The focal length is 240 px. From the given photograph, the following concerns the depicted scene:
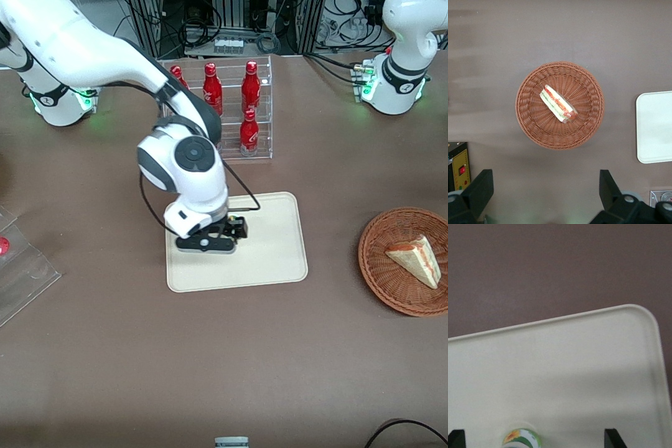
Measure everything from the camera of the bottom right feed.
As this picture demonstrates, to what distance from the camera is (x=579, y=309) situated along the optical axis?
29.7 centimetres

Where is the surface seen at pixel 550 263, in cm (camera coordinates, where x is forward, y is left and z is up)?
(29.9, 1.2, 9.0)

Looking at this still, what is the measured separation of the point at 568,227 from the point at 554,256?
3.9cm

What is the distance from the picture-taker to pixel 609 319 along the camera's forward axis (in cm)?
29.3

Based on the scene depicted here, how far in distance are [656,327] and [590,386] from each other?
10.6cm

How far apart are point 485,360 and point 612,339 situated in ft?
0.528

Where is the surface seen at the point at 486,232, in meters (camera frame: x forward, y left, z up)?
(0.302, 0.093, 0.130)

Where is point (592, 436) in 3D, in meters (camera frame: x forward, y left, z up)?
(0.292, -0.041, -0.127)

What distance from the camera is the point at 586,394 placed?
29.3 centimetres

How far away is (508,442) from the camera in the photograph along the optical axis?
0.851 feet

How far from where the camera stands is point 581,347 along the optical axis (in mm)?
294

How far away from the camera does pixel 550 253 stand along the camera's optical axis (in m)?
0.299

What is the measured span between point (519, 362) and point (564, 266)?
13.3 cm

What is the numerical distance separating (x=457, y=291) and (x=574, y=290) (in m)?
0.149

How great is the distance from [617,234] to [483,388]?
0.255 meters

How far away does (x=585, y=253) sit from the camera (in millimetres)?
298

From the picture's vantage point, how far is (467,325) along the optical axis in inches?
11.81

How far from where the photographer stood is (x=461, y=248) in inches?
11.90
